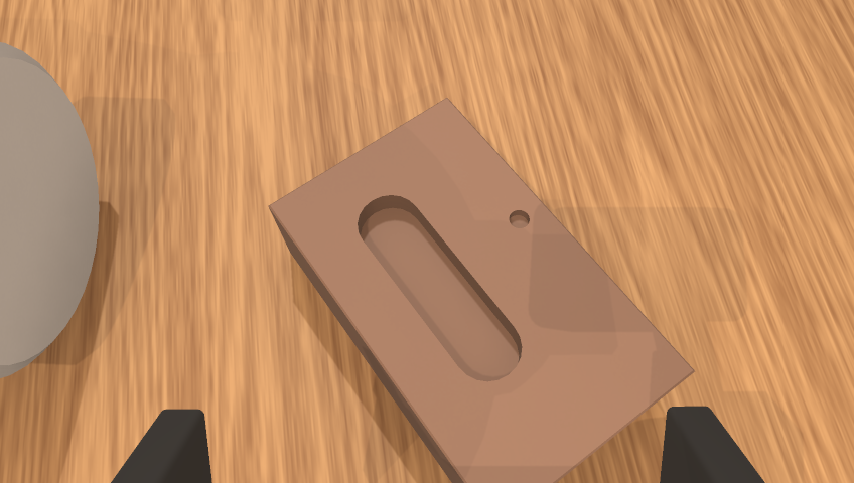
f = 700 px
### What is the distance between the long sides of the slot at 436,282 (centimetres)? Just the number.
1.7

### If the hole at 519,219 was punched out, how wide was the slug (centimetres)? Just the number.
0.5

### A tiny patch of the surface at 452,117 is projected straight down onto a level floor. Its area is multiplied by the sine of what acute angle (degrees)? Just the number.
90

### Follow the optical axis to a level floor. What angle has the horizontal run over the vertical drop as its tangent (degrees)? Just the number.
25

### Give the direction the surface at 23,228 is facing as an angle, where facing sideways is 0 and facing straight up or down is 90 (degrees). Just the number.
0

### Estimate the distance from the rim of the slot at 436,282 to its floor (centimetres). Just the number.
0.8

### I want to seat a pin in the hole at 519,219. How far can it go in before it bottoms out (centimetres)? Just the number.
0.3

